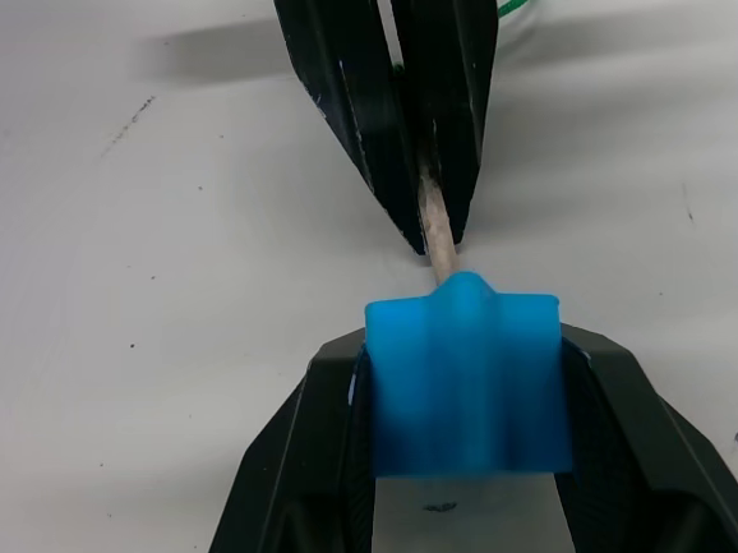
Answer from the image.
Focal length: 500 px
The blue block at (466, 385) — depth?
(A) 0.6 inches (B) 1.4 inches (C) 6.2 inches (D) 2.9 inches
D
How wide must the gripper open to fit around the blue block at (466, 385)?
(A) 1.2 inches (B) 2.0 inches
A
